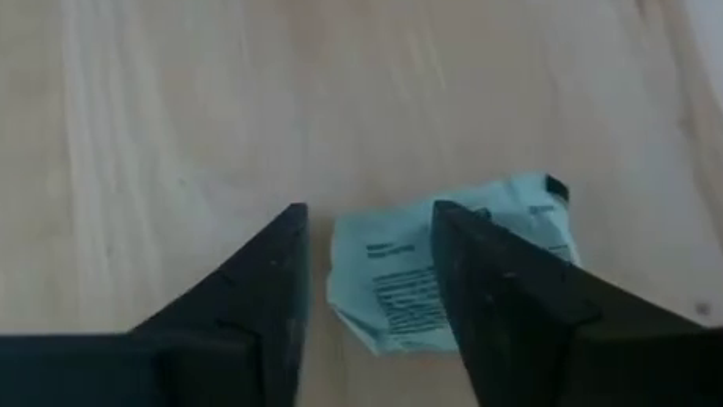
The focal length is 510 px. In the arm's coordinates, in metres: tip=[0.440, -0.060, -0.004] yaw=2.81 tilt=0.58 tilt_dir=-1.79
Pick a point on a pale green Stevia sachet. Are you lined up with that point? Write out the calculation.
Pale green Stevia sachet: pixel (398, 280)
Where the gripper would land: (366, 218)
Gap right in the picture ≈ 0.006 m
Gap up in the picture ≈ -0.013 m
Picture right, in the arm's axes = (cos(yaw), sin(yaw)) = (cos(2.81), sin(2.81)) = (-0.946, 0.326)
Picture up, in the arm's axes = (-sin(yaw), cos(yaw)) = (-0.326, -0.946)
Move = gap right * picture right + gap up * picture up = 0.006 * (-0.946, 0.326) + (-0.013) * (-0.326, -0.946) = (-0.001, 0.014) m
Goal = tip + move = (0.440, -0.060) + (-0.001, 0.014) = (0.439, -0.046) m
Distance to move = sqrt((-0.001)^2 + 0.014^2) = 0.014 m
Lined up (within 0.02 m)? 0.014 < 0.02, so yes
